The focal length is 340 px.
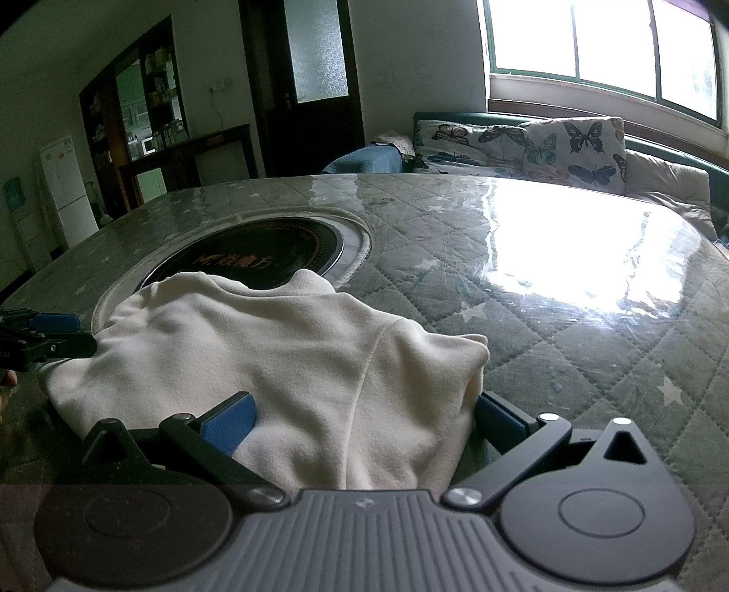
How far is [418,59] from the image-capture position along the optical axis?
1.567m

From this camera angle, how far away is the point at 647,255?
0.267 metres

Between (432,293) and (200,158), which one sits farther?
(200,158)

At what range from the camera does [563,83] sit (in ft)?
5.513

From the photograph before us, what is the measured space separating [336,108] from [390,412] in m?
2.500

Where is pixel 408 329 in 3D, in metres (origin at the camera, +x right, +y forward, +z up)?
(0.021, 0.173, -0.008)

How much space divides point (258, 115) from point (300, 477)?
8.837 ft

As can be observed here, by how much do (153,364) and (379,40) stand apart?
2.197m

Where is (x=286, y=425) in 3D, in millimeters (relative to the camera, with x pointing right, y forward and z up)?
(-33, 134, -46)

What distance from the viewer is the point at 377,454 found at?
0.116m

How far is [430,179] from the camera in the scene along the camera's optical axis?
20.28 inches

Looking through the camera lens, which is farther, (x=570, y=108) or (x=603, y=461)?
(x=570, y=108)

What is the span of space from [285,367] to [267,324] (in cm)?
4.1

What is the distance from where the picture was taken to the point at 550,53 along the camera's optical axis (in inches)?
65.28

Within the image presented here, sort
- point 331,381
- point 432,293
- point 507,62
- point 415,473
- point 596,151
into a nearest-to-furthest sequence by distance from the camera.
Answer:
1. point 415,473
2. point 331,381
3. point 432,293
4. point 596,151
5. point 507,62

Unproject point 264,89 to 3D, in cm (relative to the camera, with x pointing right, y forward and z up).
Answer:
(-77.8, 207.3, 171.0)

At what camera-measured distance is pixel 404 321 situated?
18.1 cm

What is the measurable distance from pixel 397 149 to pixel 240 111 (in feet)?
4.922

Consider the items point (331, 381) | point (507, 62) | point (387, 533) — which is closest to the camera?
point (387, 533)

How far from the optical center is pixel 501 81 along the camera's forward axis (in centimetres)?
187.0

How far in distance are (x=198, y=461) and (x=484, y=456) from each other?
0.377ft

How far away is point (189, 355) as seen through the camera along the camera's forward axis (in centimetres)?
17.5

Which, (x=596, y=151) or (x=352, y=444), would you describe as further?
(x=596, y=151)
